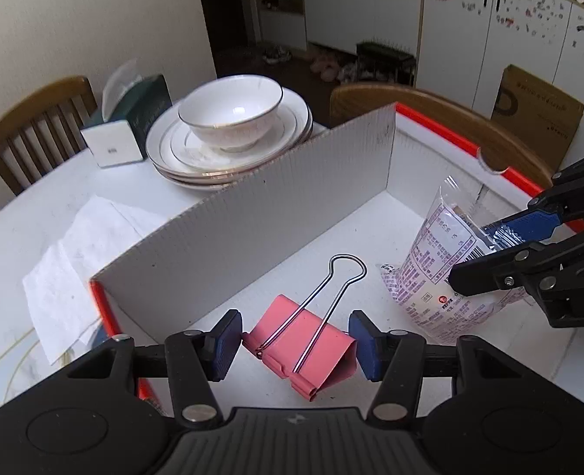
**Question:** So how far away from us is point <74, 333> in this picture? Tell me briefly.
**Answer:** The distance from the camera to point <74, 333> is 245 mm.

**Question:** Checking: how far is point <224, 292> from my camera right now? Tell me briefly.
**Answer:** Point <224, 292> lies at roughly 251 mm from the camera.

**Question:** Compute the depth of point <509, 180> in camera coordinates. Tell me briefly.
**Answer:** The camera is separated from point <509, 180> by 192 mm.

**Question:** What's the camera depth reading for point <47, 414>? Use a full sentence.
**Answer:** From where the picture was taken, point <47, 414> is about 46 mm away.

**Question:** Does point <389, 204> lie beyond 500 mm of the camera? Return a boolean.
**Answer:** False

